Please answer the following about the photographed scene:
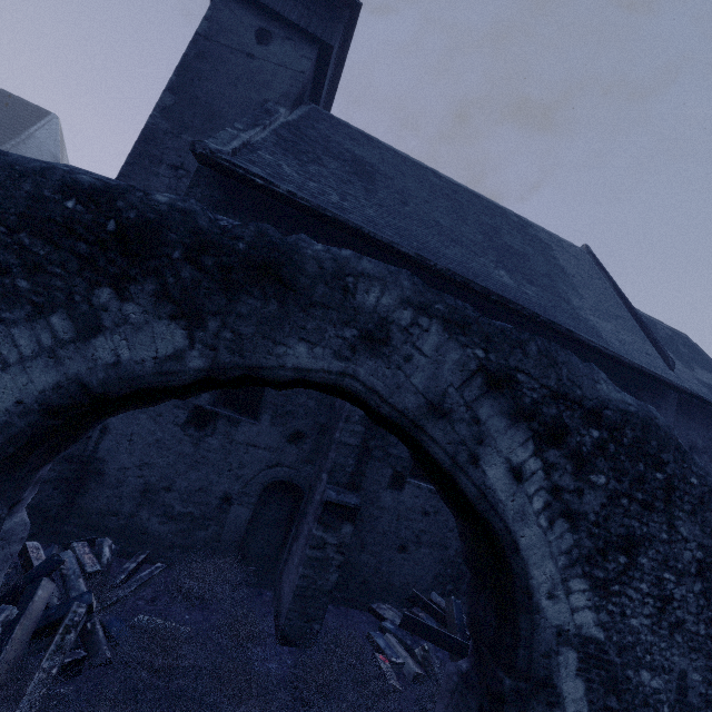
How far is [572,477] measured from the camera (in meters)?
3.33

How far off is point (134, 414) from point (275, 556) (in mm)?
3695

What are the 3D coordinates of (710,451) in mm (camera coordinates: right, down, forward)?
(10606, 2847, 10656)

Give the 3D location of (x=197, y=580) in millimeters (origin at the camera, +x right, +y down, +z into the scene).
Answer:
(-2515, 3557, 5648)

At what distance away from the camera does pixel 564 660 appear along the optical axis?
3.12 m

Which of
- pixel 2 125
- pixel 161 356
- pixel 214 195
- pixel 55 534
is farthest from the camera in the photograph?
pixel 2 125

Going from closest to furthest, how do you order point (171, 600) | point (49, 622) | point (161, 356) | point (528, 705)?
point (161, 356) < point (528, 705) < point (49, 622) < point (171, 600)

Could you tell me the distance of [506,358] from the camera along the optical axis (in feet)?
11.0

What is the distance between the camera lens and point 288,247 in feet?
10.1

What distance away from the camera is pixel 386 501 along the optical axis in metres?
7.43

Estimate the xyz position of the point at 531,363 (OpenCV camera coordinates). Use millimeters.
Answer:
(1664, 69, 3381)

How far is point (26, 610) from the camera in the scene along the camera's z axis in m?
3.69

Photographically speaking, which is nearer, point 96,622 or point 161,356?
point 161,356

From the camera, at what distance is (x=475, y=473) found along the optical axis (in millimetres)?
3148

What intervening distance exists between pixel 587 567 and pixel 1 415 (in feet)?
16.3

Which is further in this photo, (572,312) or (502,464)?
(572,312)

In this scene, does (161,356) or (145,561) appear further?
(145,561)

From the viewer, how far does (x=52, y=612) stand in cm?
392

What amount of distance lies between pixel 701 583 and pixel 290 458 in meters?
5.83

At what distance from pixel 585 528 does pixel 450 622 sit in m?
4.79

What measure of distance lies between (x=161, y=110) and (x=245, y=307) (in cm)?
974

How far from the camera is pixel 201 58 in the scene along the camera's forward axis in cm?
980

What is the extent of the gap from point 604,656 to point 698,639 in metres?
1.07
